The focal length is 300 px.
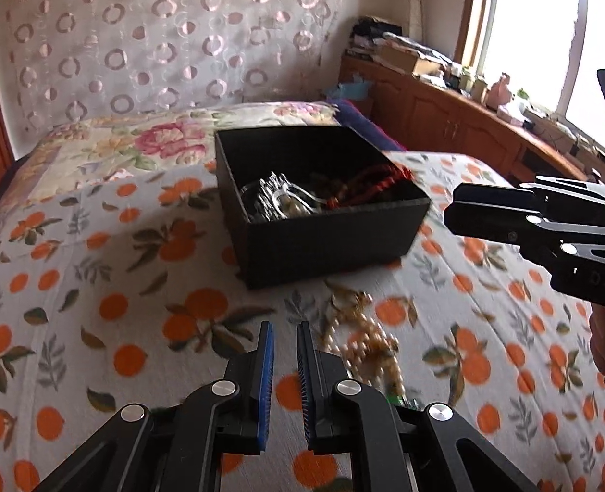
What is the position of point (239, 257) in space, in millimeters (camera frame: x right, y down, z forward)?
(-41, 7, 189)

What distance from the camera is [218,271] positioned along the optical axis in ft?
0.629

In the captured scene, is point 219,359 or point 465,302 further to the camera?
point 465,302

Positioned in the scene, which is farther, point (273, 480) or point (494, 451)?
point (273, 480)

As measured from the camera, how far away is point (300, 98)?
201.5 cm

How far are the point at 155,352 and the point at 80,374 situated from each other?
51 mm

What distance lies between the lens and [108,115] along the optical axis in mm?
1505

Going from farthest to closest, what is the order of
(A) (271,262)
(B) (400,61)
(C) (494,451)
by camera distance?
(B) (400,61), (A) (271,262), (C) (494,451)

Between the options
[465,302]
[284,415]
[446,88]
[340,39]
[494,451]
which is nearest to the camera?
[494,451]

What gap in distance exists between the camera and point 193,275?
0.187 metres

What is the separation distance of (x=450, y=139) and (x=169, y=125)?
4.393ft

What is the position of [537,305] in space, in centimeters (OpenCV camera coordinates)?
(22.2, 5.2, 20.8)

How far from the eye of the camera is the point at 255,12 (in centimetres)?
146.9

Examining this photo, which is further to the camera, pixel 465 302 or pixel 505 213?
pixel 465 302

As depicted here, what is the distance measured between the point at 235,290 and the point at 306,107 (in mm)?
1308

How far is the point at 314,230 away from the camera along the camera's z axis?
16.3 cm

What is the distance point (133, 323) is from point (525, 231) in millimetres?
219

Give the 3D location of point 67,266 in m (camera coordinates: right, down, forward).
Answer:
(-0.178, 0.014, 0.172)

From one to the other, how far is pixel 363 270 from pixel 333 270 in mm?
25

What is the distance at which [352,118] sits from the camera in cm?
125.1

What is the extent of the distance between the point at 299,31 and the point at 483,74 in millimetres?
1266

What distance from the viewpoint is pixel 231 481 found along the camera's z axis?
101mm

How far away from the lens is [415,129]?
5.039 ft
